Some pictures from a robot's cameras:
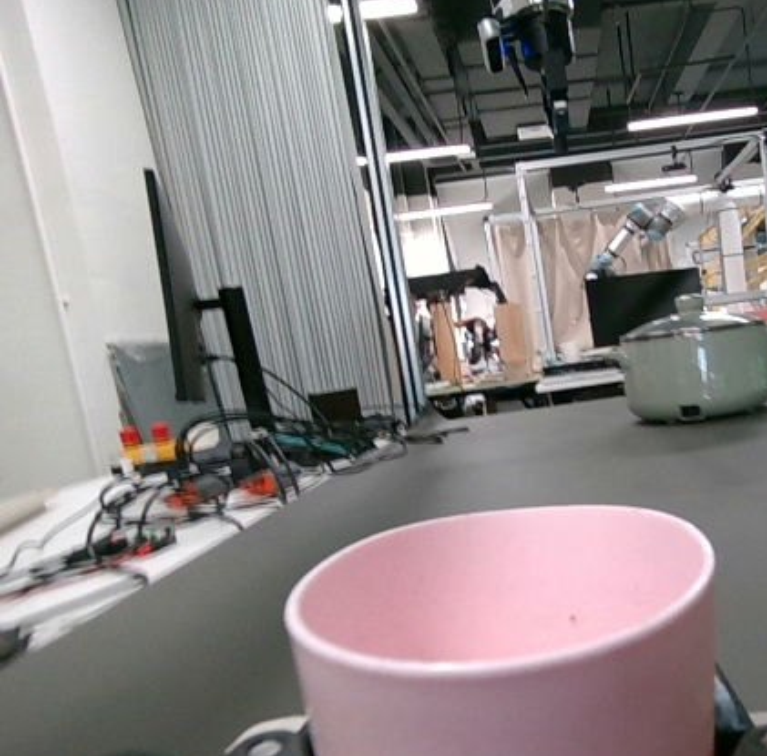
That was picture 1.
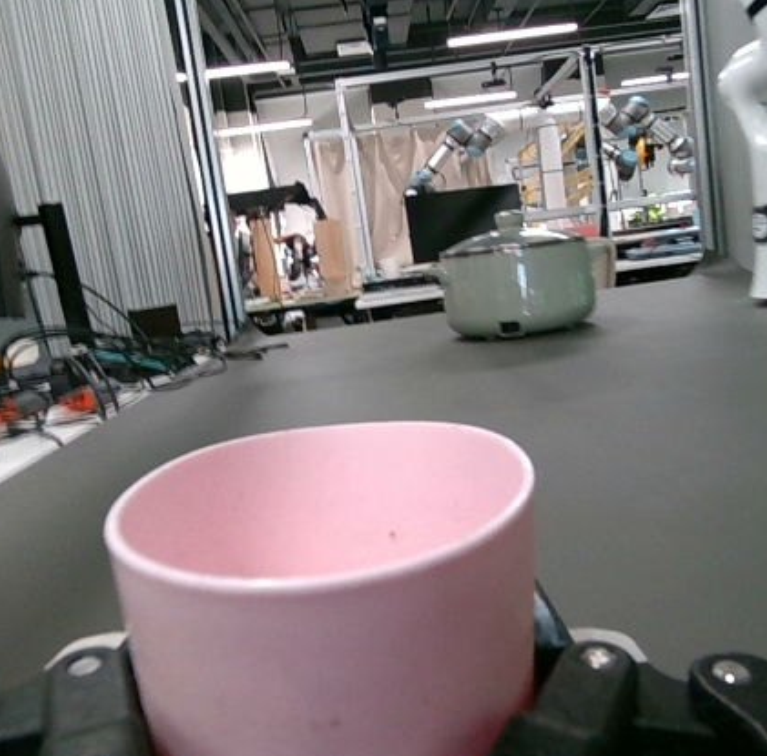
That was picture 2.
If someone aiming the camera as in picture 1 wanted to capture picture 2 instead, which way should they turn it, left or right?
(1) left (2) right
(2)
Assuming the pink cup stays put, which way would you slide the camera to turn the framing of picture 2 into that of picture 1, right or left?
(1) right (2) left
(2)
